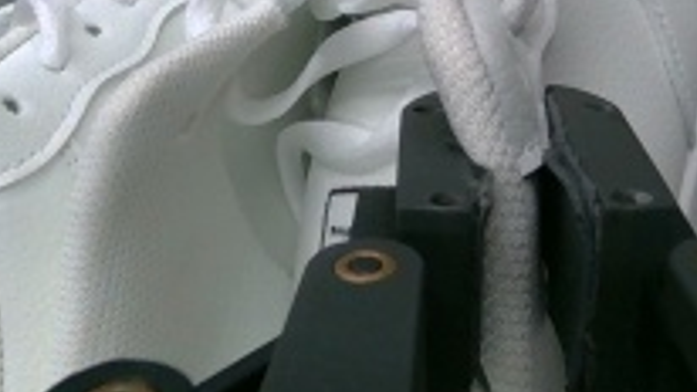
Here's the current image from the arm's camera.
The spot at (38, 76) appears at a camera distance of 14cm.
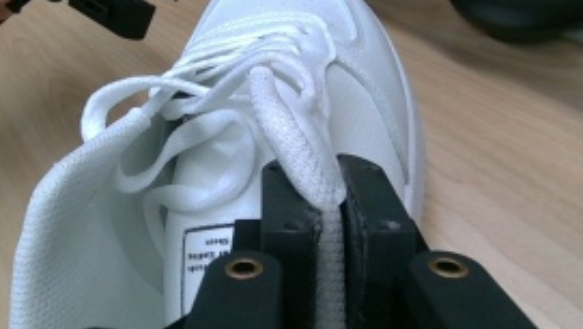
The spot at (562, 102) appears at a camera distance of 25cm.
